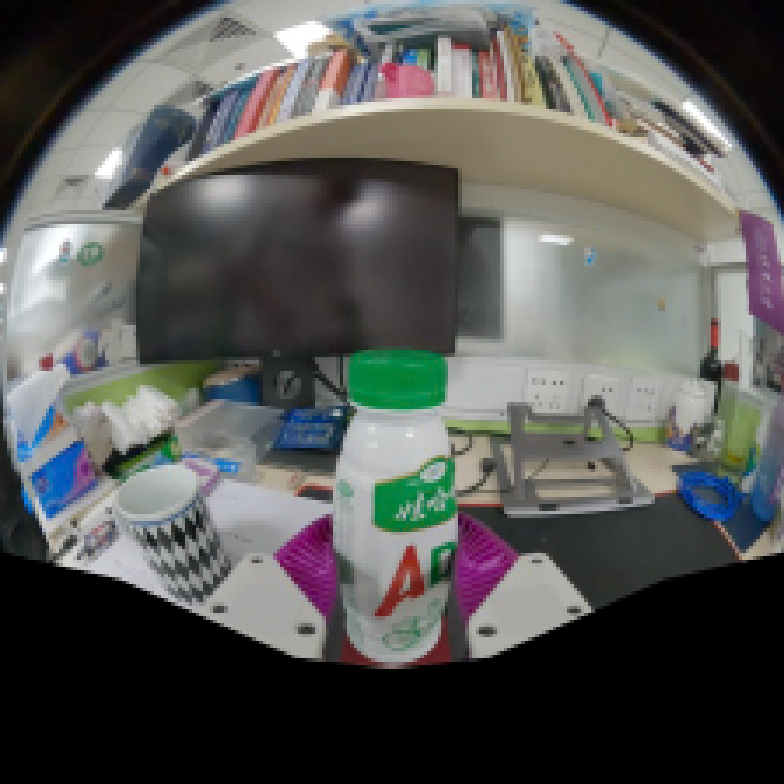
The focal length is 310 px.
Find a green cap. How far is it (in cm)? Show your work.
Location: (393, 379)
Edge pixels: (351, 379), (446, 379)
Size in pixels = 446 - 351 = 95 px
Actual size: about 3.1 cm
Distance from the camera = focal length * actual size / size in pixels = 310 * 3.1 / 95 = 10.1 cm
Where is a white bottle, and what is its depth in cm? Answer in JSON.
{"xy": [397, 505], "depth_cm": 9.6}
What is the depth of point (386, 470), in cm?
9.6
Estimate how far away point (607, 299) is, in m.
0.460
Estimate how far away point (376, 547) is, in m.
0.099
